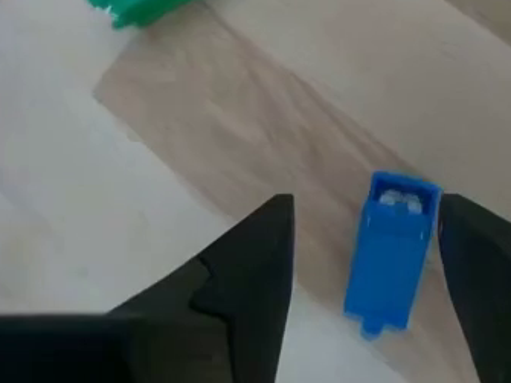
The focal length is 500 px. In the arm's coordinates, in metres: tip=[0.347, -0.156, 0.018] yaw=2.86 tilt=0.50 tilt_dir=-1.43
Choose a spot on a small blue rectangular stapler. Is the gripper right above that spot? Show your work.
Small blue rectangular stapler: at (404, 197)
Spot straight below the gripper: (374, 213)
Error right in the image ≈ 0.006 m
Error up in the image ≈ 0.003 m
Image right, in the arm's axes = (cos(yaw), sin(yaw)) = (cos(2.86), sin(2.86)) = (-0.961, 0.278)
Image up, in the arm's axes = (-sin(yaw), cos(yaw)) = (-0.278, -0.961)
Move = error right × image right + error up × image up = 0.006 × (-0.961, 0.278) + 0.003 × (-0.278, -0.961) = (-0.007, -0.001) m
Target = tip + move = (0.347, -0.156) + (-0.007, -0.001) = (0.340, -0.157) m
Length of the move = √((-0.007)² + (-0.001)²) = 0.007 m
Lined up (within 0.02 m)? 0.007 < 0.02, so yes
